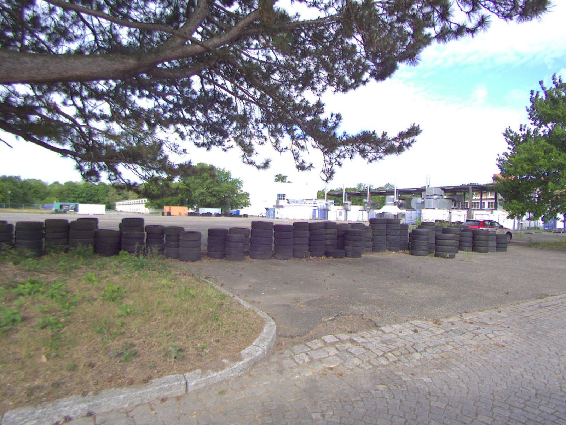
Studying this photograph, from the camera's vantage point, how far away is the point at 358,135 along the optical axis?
304 inches

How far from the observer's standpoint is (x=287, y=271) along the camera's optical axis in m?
8.56

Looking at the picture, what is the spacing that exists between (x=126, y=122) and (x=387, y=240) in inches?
416

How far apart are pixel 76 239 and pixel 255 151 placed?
6532 millimetres

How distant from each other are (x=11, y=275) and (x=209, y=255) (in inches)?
251

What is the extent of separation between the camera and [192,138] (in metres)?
11.8

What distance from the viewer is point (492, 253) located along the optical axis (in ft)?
48.4

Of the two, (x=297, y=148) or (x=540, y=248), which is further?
(x=540, y=248)

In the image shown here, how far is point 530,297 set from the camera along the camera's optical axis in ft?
22.4

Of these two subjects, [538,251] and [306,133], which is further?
[538,251]

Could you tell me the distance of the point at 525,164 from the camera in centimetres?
1797

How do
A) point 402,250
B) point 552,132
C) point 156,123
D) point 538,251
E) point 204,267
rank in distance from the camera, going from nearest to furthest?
point 156,123
point 204,267
point 402,250
point 538,251
point 552,132

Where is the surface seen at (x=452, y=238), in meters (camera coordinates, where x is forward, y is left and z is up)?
(14.70, -7.12, -1.06)

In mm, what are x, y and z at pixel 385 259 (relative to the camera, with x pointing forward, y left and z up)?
(11180, -3269, -1454)

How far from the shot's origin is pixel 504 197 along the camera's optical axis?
2105 cm

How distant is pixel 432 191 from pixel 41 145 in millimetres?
64055

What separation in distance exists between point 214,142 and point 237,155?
6.10 m

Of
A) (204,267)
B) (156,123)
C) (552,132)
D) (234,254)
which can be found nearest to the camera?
(156,123)

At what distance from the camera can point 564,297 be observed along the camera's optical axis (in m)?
6.96

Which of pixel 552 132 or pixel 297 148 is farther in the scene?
pixel 552 132

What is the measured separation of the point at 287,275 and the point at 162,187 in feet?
18.4

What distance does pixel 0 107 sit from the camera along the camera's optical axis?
6.15m

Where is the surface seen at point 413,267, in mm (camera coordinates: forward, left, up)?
(9656, -3581, -1472)
